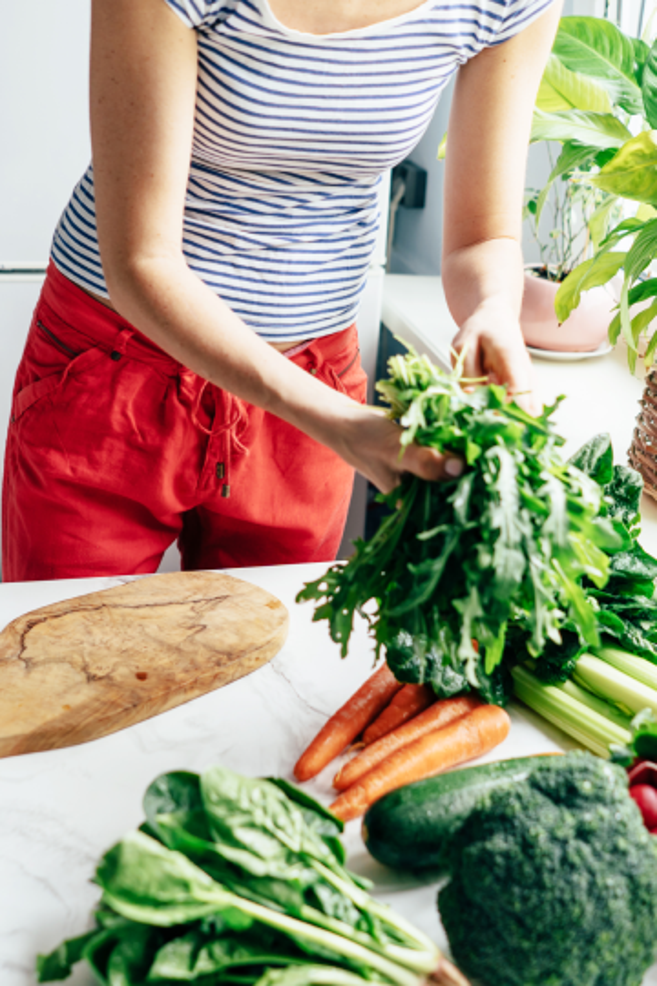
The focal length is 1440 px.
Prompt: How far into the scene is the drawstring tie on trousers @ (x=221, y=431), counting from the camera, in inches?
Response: Estimated at 54.3 inches.

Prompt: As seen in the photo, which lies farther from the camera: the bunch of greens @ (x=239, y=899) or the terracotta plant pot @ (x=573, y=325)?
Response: The terracotta plant pot sits farther back.

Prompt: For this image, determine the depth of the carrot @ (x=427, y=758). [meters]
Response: The carrot @ (x=427, y=758) sits about 1.125 meters away.

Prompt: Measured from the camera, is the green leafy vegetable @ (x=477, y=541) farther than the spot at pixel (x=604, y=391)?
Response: no

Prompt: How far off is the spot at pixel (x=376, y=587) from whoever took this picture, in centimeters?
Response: The spot at pixel (x=376, y=587) sits about 103.8 centimeters away.

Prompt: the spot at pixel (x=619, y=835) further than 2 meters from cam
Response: no

